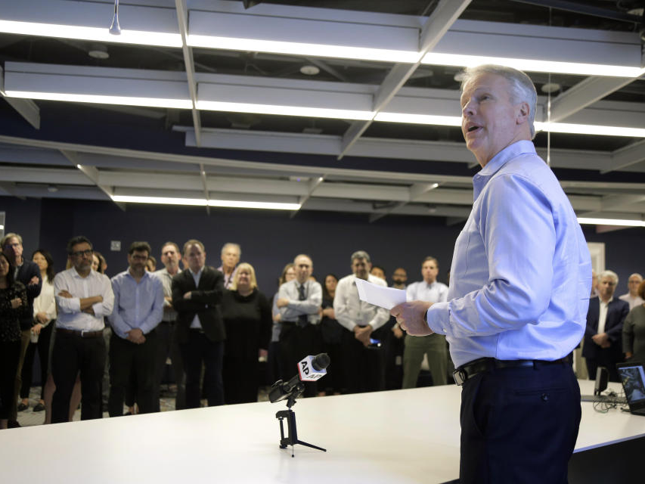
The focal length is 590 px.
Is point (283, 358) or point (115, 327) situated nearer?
point (115, 327)

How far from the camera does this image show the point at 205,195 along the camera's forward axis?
7934 mm

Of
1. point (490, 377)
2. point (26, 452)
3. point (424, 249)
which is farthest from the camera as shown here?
point (424, 249)

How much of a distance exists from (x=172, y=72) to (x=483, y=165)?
11.3 feet

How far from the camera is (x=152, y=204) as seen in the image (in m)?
9.21

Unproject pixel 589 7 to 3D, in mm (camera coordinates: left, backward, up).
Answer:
(-1500, -3325, 1316)

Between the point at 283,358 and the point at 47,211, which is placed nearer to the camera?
the point at 283,358

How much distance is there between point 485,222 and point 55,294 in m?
3.65

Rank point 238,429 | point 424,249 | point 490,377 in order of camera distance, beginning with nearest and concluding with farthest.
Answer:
point 490,377 → point 238,429 → point 424,249

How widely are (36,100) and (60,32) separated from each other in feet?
7.08

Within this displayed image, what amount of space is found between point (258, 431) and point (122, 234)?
25.1ft

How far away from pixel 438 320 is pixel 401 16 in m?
2.69

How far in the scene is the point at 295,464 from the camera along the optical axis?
165cm

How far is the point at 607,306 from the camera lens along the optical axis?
20.4 feet

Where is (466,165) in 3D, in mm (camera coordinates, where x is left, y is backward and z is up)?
(-1609, -6572, 856)

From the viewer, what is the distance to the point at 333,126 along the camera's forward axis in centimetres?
585

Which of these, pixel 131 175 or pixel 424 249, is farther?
pixel 424 249

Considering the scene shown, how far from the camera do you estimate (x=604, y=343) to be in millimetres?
5977

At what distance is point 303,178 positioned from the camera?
7220 mm

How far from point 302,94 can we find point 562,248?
11.3ft

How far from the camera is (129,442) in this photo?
185 cm

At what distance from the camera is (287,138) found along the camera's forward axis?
5.92 m

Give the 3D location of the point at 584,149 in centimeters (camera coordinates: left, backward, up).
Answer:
(-282, -637, 100)
